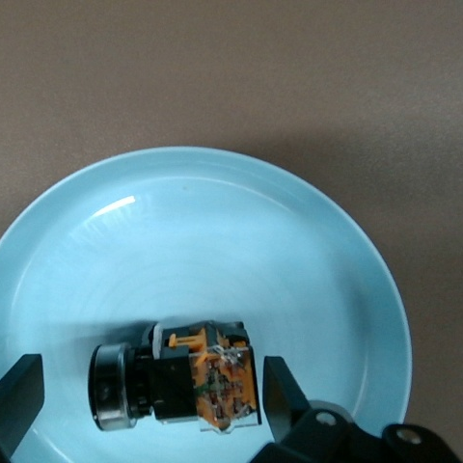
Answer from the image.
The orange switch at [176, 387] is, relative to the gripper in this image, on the right.
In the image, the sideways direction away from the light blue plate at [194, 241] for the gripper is left.
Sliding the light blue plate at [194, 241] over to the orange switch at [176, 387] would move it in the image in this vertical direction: down.
